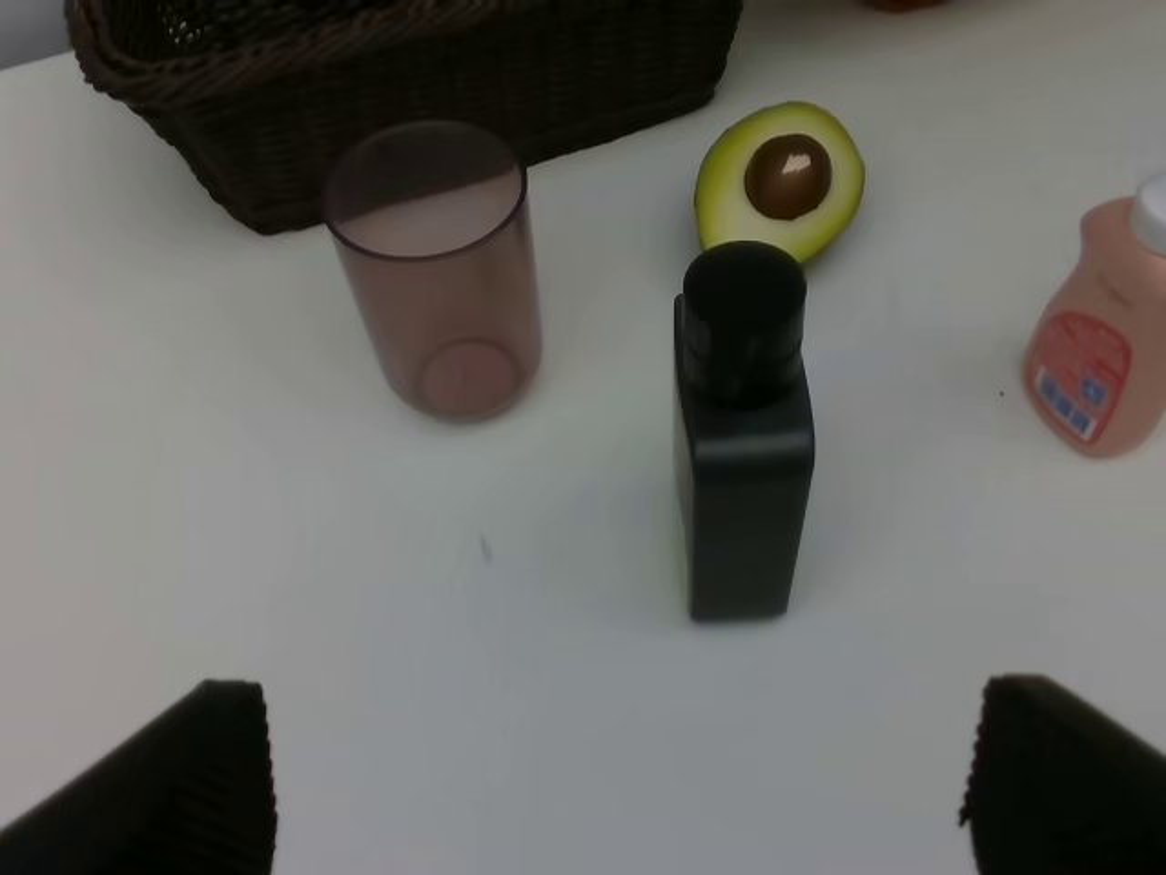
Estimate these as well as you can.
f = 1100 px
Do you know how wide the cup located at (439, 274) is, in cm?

I'd put it at 6.4 cm.

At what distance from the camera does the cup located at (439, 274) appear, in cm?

Around 34.8 cm.

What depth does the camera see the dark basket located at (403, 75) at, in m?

It's about 0.447 m away.

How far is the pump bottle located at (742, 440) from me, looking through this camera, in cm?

That's 29.4 cm.

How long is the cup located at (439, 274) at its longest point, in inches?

close to 4.4 in

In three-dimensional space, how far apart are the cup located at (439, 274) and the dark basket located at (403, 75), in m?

Best guess: 0.140 m.

